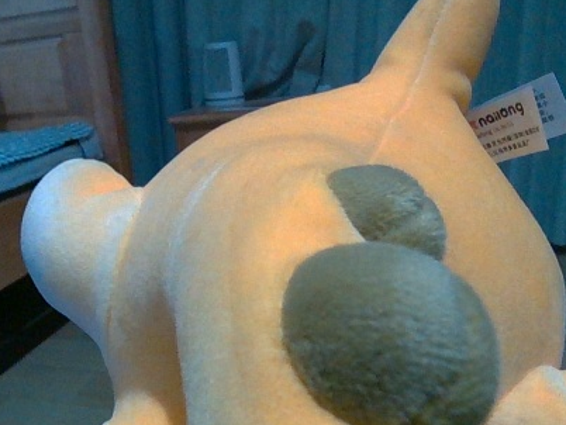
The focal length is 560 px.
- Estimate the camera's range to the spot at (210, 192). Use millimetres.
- 91 mm.
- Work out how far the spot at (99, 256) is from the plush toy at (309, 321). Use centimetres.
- 8.7 cm.
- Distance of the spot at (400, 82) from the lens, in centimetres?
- 17.3 cm.
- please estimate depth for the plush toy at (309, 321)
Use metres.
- 0.062 m.
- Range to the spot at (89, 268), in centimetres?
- 13.5 cm.
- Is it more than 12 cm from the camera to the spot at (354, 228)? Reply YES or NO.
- NO.
